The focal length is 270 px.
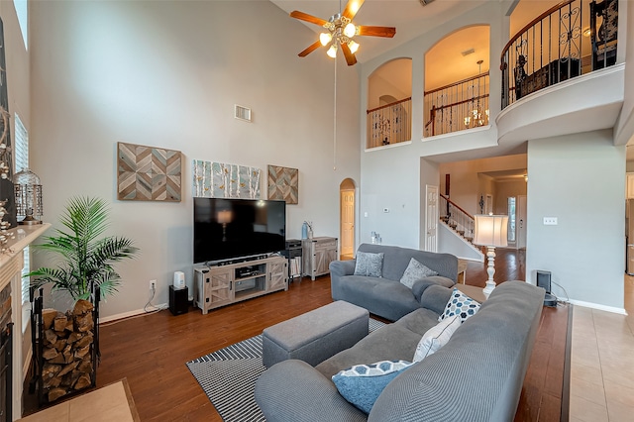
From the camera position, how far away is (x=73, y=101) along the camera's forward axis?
10.1 ft

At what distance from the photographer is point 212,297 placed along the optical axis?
12.0 feet

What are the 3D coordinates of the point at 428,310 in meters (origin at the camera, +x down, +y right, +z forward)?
(0.99, 1.11, 2.64)

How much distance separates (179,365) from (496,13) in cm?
729

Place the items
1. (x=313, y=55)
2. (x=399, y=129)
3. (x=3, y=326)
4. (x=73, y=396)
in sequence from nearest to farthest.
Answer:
1. (x=3, y=326)
2. (x=73, y=396)
3. (x=313, y=55)
4. (x=399, y=129)

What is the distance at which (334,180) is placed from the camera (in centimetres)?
627

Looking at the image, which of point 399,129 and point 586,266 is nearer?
point 586,266

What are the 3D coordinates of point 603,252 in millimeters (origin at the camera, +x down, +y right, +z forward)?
(584, 4076, 3770)

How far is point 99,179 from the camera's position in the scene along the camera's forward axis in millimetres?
3264

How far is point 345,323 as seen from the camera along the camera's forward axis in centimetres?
234

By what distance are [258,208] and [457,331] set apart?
3611 millimetres

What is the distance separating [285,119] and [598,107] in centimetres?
443

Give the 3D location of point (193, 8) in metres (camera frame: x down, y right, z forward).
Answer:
(-3.02, -1.84, 3.96)

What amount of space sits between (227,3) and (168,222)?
364 cm

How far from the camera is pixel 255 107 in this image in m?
4.74

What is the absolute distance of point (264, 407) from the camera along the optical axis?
4.11ft

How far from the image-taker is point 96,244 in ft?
10.1

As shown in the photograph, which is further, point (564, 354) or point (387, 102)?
point (387, 102)

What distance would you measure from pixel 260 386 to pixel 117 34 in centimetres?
433

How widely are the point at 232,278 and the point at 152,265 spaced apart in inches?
42.4

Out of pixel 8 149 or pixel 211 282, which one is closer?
pixel 8 149

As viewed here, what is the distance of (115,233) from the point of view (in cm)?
334

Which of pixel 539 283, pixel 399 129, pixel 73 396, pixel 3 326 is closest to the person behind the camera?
pixel 3 326
